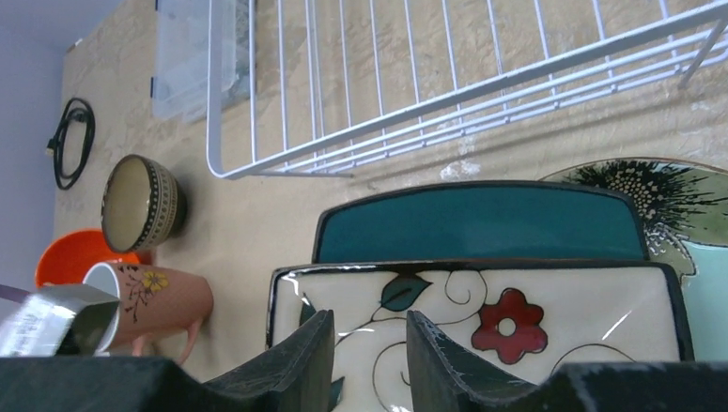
From the camera's viewpoint, the farther of point [617, 14] and point [434, 41] is point [434, 41].
Taking depth into account, point [570, 23] and point [9, 215] are 0.87m apart.
From the lens, point [595, 54] is about 0.15m away.
Point [177, 401] is at a depth of 0.03m.
